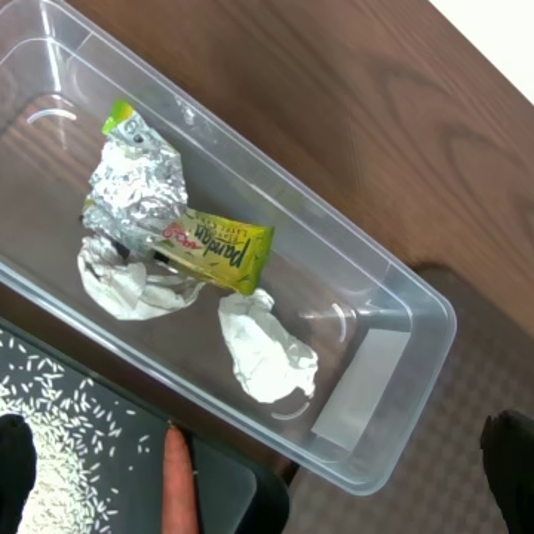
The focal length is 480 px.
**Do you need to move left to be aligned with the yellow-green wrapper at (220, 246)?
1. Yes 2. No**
1. Yes

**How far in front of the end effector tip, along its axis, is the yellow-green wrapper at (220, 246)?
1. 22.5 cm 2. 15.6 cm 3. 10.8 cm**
1. 22.5 cm

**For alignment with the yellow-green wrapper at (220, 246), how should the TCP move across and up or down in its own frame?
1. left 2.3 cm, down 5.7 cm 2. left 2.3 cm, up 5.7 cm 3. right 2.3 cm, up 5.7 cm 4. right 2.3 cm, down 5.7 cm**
1. left 2.3 cm, down 5.7 cm

